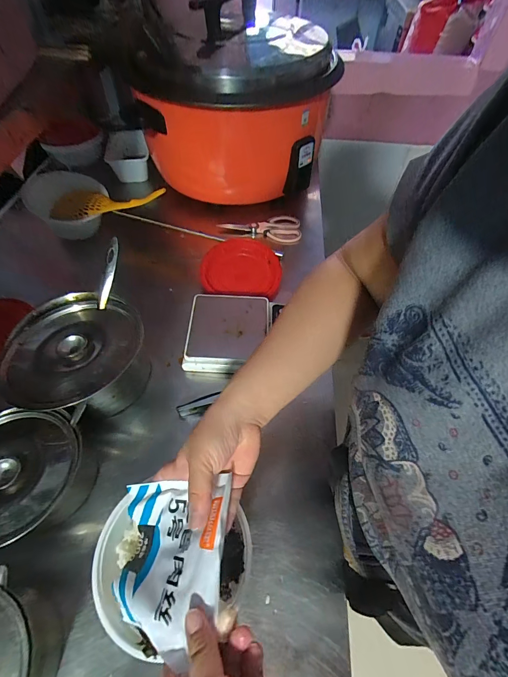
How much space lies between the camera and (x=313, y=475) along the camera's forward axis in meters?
0.481

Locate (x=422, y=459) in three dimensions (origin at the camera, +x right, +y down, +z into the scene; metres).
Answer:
(0.103, 0.074, 0.191)

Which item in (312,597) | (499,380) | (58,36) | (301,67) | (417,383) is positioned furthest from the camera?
(58,36)

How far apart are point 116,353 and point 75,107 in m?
1.025

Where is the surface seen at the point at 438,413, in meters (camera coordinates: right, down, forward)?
(0.111, 0.045, 0.187)

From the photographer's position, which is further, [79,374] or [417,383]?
[79,374]

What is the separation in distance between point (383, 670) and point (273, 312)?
536 millimetres

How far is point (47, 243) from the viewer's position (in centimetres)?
88.4

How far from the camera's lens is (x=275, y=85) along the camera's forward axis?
0.582 metres

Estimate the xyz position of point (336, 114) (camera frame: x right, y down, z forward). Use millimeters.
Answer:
(231, -630, 878)

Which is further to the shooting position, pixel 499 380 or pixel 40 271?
pixel 40 271

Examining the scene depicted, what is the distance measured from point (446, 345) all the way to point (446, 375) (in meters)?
0.018

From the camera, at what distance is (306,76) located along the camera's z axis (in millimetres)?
597

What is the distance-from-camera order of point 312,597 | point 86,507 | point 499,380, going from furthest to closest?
point 86,507 → point 312,597 → point 499,380

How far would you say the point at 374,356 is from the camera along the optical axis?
0.753ft

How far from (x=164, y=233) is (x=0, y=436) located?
517mm

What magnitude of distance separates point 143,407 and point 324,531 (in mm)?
326

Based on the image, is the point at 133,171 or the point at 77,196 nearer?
the point at 77,196

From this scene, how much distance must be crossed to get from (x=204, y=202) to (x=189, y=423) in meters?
0.574

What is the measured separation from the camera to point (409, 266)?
205mm

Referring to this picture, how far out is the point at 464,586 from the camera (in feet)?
0.504

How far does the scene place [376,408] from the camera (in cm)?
21.5

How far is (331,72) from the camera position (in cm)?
61.8
